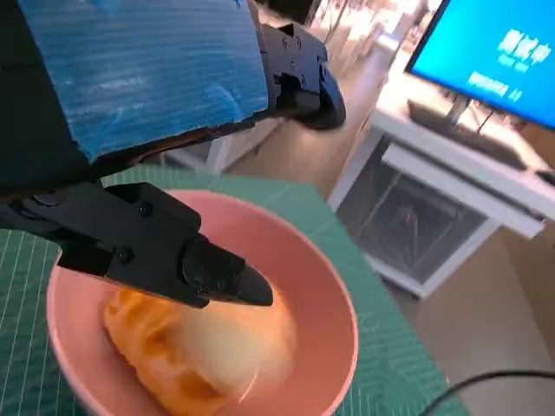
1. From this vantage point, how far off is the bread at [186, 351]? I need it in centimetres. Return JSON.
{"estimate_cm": 19.5}
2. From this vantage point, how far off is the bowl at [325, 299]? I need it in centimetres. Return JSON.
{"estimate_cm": 27.1}
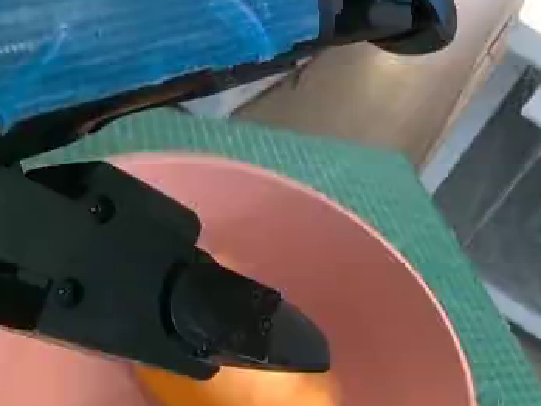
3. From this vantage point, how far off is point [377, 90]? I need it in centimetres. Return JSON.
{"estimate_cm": 217.0}
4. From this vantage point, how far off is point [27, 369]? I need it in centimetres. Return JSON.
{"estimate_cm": 21.7}
